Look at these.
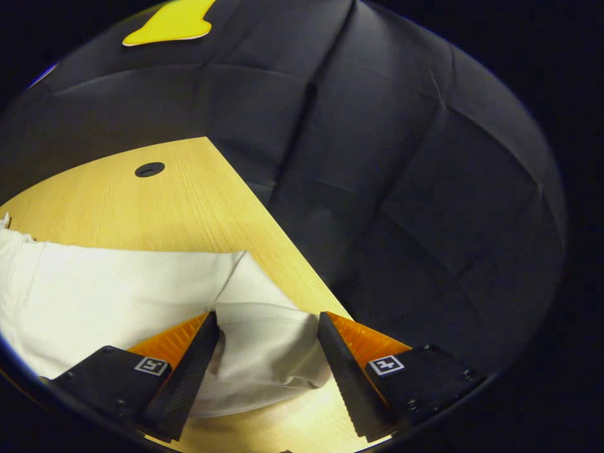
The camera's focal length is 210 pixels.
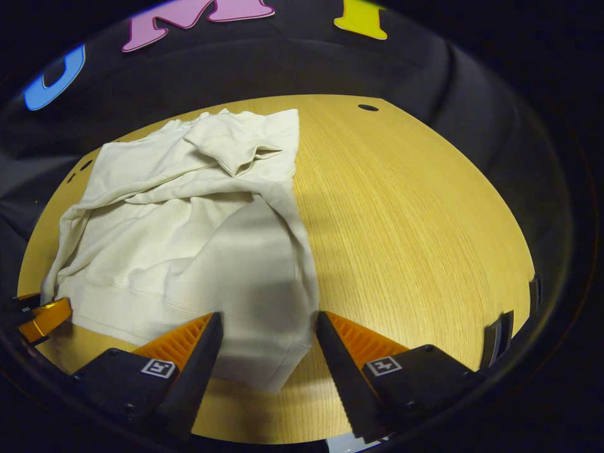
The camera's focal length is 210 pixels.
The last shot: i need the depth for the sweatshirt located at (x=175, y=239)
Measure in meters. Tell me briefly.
0.162 meters or so.
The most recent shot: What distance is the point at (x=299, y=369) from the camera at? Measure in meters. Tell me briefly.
Approximately 0.112 meters.
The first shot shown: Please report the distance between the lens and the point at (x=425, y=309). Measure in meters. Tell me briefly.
Roughly 0.453 meters from the viewpoint.
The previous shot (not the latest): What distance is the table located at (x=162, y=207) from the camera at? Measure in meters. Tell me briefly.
Close to 0.223 meters.
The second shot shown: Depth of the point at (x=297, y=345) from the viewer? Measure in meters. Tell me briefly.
Estimated at 0.120 meters.
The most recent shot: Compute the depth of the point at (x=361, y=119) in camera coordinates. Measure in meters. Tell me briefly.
Approximately 0.371 meters.
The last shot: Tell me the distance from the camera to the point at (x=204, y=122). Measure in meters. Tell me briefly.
Looks like 0.212 meters.
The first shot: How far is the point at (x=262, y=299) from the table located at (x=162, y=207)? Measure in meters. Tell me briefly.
Close to 0.194 meters.
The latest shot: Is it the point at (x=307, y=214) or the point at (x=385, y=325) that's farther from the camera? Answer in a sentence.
The point at (x=307, y=214) lies farther out.
